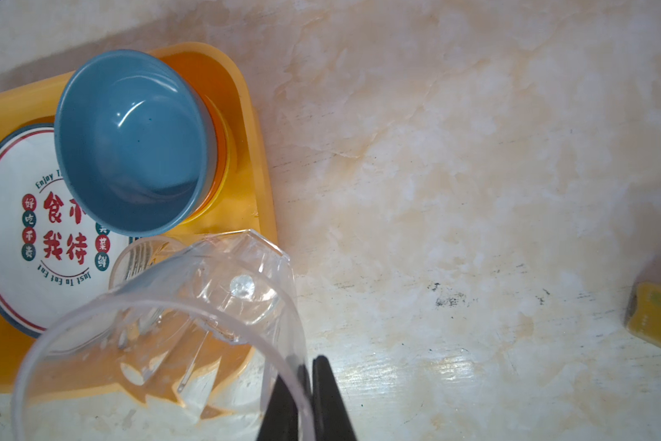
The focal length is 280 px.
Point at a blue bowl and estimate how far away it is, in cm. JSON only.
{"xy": [133, 124], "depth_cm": 22.7}
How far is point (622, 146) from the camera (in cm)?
22.8
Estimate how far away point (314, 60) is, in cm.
27.1
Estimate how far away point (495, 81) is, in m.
0.243
